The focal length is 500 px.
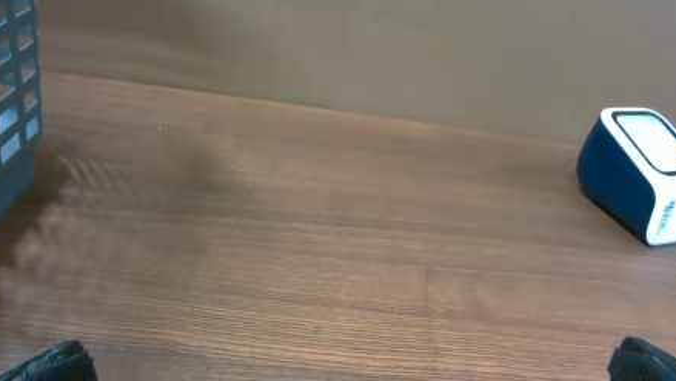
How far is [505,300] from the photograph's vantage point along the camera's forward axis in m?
0.37

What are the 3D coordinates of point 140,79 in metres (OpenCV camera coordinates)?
(-0.240, -0.135, 0.617)

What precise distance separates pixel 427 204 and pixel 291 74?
250 mm

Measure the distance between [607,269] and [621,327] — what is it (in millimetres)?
71

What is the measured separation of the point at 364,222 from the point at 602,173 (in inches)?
9.91

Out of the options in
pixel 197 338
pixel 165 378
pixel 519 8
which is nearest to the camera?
pixel 165 378

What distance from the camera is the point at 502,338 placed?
335 mm

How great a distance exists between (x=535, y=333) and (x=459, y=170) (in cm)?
22.4

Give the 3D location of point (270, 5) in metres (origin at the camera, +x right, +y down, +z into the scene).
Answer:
(-0.075, -0.207, 0.562)

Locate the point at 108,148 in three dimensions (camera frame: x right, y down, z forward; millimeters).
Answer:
(-215, -39, 475)

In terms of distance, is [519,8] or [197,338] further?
[519,8]

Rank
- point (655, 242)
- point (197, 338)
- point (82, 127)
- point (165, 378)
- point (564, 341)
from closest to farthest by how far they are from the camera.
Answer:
1. point (165, 378)
2. point (197, 338)
3. point (564, 341)
4. point (655, 242)
5. point (82, 127)

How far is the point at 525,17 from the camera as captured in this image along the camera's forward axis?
0.56 metres

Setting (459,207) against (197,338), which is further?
(459,207)

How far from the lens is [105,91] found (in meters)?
0.58

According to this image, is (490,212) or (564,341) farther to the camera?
(490,212)

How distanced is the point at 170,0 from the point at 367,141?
0.27 meters

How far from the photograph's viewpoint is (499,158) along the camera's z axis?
567mm

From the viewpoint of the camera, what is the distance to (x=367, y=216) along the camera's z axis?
1.429 feet

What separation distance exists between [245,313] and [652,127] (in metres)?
0.43

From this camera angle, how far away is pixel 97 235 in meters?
0.37

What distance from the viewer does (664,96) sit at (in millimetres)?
601

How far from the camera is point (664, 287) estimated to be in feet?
1.32
